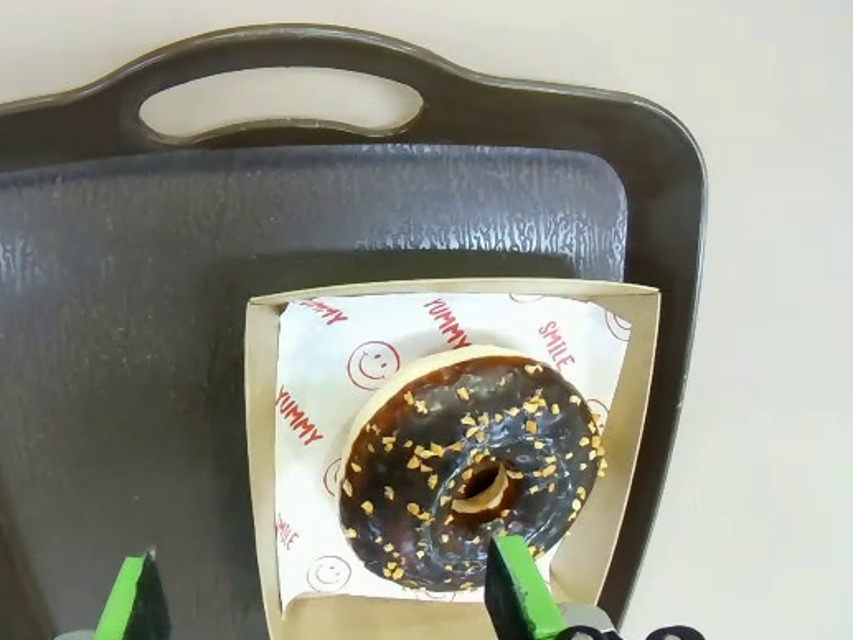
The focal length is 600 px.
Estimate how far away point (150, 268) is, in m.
0.191
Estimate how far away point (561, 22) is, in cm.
18.0
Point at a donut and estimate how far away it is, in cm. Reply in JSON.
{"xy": [475, 447], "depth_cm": 18.1}
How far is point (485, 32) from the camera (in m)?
0.180
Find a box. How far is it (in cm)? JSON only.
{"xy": [377, 630], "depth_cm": 21.9}
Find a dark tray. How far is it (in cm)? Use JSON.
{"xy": [65, 259], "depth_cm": 18.6}
